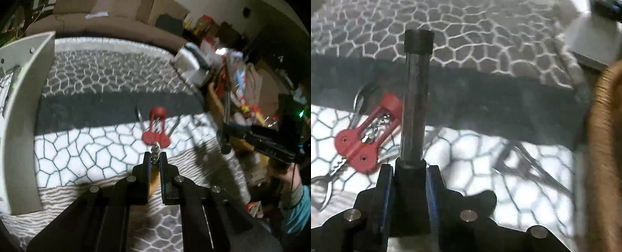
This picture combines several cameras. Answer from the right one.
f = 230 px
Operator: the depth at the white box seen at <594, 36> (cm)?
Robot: 28.4 cm
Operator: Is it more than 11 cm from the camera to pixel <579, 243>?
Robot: Yes
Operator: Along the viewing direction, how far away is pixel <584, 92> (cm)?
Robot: 28.2 cm
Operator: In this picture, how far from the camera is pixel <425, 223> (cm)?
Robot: 11.3 cm
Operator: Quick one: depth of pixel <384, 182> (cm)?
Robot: 9.9 cm
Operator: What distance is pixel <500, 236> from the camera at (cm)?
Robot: 7.4 cm
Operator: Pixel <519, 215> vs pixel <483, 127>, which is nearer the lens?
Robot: Pixel <519, 215>
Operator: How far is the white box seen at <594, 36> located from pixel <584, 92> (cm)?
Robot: 8.8 cm
